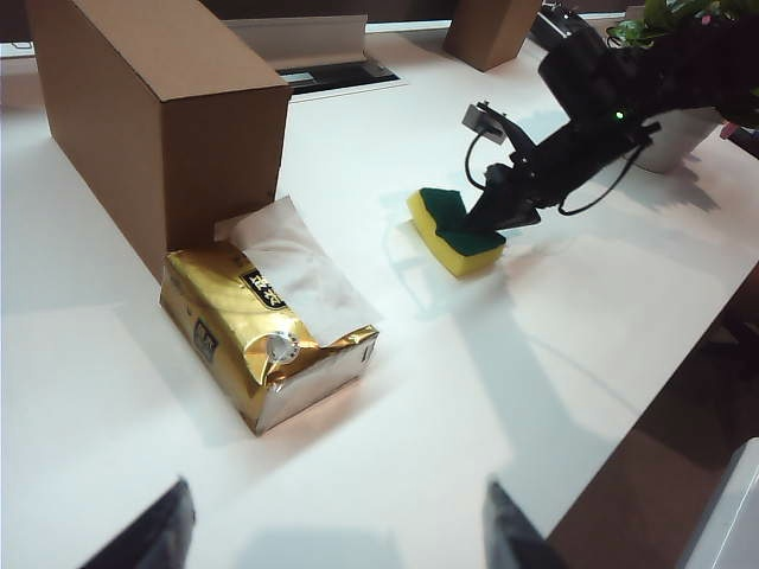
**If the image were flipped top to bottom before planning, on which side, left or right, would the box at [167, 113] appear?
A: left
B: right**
A

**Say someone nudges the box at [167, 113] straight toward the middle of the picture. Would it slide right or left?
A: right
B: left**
A

